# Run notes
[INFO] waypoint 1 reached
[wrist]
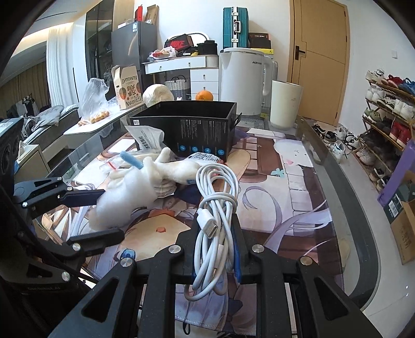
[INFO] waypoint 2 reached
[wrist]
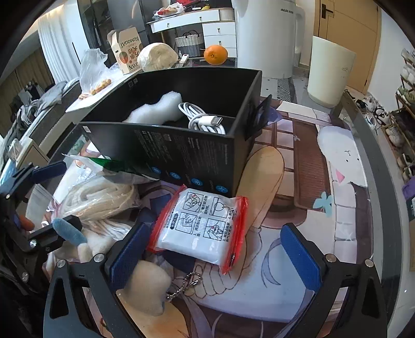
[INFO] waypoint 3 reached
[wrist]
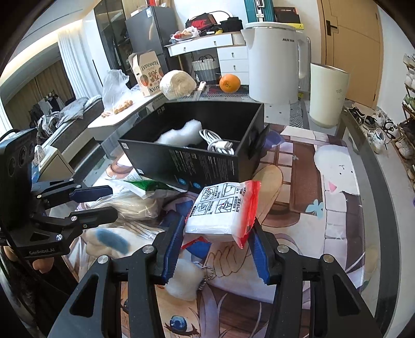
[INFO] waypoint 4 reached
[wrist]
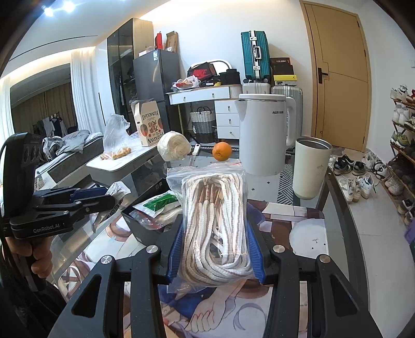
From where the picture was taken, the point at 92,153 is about 1410 millimeters away.
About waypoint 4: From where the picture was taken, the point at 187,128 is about 2275 millimeters away.
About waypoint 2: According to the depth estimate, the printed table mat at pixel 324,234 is 114 millimeters from the camera.
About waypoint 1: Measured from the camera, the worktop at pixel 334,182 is 229 millimeters away.
